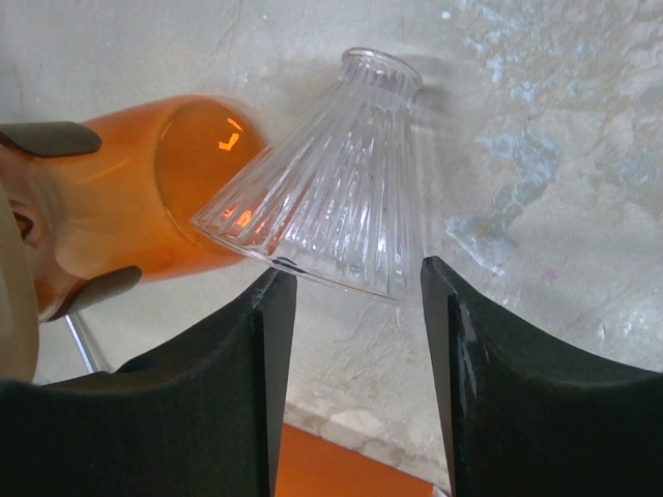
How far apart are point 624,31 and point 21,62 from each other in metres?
0.33

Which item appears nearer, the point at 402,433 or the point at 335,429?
the point at 402,433

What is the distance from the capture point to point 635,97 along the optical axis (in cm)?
15.1

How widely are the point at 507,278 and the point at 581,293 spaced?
0.03 m

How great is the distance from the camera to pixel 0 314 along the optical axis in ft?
0.36

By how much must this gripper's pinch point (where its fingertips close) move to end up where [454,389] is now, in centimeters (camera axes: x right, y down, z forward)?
(2.0, 0.2, -5.3)

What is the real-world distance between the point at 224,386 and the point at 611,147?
0.16m

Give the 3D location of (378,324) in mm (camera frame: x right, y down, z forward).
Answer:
(24, 38, 225)

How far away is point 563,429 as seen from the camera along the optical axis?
47 mm

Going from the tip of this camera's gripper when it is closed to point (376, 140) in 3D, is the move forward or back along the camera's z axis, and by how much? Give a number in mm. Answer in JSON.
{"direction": "forward", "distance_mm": 41}

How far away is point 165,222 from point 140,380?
121 millimetres

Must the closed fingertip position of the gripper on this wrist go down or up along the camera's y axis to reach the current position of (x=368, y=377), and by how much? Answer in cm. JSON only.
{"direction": "down", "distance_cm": 4.0}

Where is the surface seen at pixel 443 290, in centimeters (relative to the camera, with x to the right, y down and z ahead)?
(3.1, 1.1, 12.1)

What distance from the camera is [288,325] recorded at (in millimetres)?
125

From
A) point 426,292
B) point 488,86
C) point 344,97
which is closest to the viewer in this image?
point 426,292

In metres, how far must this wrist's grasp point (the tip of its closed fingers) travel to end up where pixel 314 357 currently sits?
0.11

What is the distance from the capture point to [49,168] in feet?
0.48

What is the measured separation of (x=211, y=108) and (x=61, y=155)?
0.272ft

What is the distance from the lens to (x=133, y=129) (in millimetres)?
182

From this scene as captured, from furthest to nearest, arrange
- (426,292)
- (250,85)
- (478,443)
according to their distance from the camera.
(250,85), (426,292), (478,443)

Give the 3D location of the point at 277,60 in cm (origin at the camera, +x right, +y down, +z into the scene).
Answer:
(-2.5, -8.7, 21.2)

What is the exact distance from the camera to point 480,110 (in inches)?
6.94

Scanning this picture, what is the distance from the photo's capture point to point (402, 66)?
0.606 feet

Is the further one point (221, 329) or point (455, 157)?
point (455, 157)

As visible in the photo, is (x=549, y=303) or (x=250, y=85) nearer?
(x=549, y=303)

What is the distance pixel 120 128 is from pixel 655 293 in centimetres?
21.6

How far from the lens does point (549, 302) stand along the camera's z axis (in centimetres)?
18.3
